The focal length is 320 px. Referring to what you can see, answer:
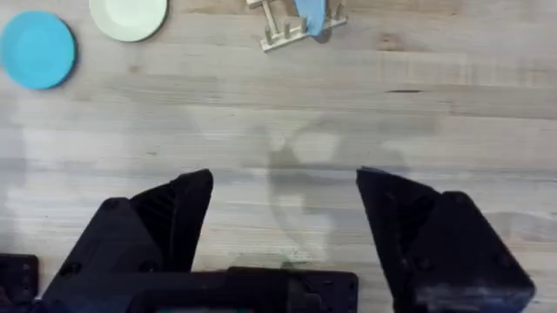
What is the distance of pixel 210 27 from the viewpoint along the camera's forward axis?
1.550ft

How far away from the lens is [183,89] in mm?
478

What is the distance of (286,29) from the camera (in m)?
0.450

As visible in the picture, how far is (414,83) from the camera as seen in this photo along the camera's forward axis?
470 mm

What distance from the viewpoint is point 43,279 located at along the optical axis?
1.631 feet

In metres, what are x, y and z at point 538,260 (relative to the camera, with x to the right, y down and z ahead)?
(0.385, 0.164, 0.477)

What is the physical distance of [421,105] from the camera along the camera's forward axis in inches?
18.54

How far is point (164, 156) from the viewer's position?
484 mm

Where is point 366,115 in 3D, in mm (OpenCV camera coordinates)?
(125, -55, 473)

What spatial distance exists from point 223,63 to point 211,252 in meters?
0.288

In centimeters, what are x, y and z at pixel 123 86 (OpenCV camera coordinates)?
(-24.1, -9.9, 48.0)

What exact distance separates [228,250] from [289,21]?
1.174 ft

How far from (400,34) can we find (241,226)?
0.372 meters

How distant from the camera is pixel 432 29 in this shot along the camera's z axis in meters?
0.465

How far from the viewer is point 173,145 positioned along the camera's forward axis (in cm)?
48.3

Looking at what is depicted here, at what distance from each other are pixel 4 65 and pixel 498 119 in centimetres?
74.1

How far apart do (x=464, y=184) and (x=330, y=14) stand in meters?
0.321

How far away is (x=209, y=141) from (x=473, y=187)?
40.1cm
